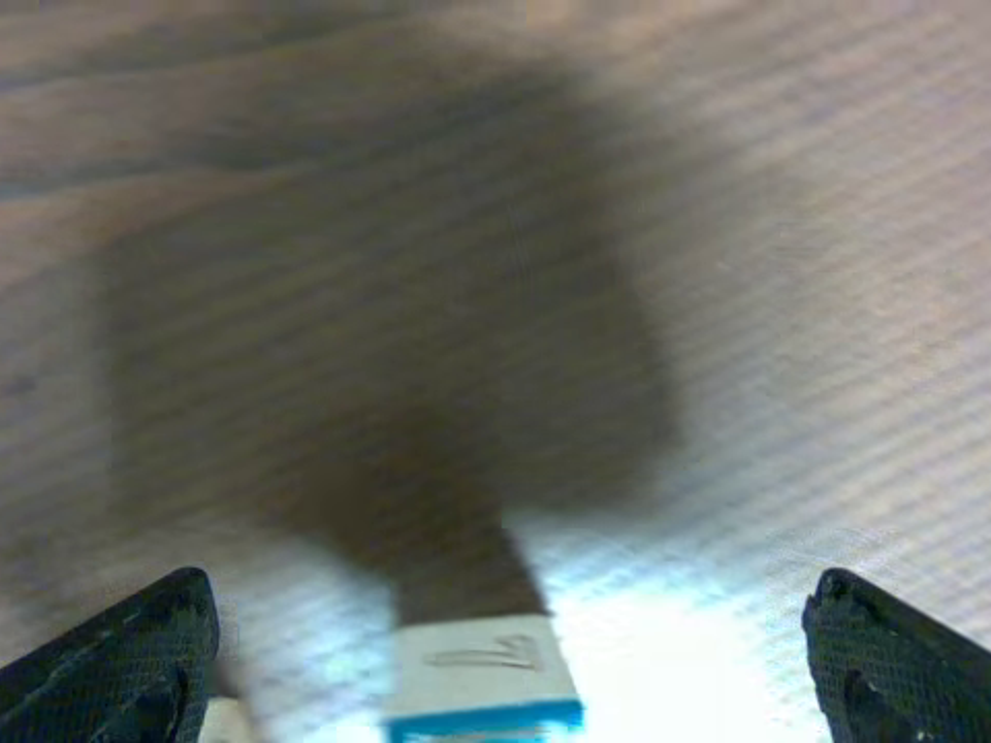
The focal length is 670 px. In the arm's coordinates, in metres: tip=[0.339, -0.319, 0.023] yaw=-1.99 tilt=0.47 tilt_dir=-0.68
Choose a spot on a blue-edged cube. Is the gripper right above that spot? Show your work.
Blue-edged cube: at (484, 671)
Where the gripper would land: (481, 554)
Error right in the picture ~ -0.001 m
Error up in the picture ~ -0.016 m
Picture right, in the arm's axes = (cos(yaw), sin(yaw)) = (cos(-1.99), sin(-1.99)) = (-0.407, -0.913)
Picture up, in the arm's axes = (-sin(yaw), cos(yaw)) = (0.913, -0.407)
Move = error right * picture right + error up * picture up = -0.001 * (-0.407, -0.913) + (-0.016) * (0.913, -0.407) = (-0.014, 0.007) m
New position = tip + move = (0.339, -0.319) + (-0.014, 0.007) = (0.325, -0.312) m
Distance to move = sqrt((-0.014)**2 + 0.007**2) = 0.016 m
Lined up (within 0.02 m)? 0.016 < 0.02, so yes
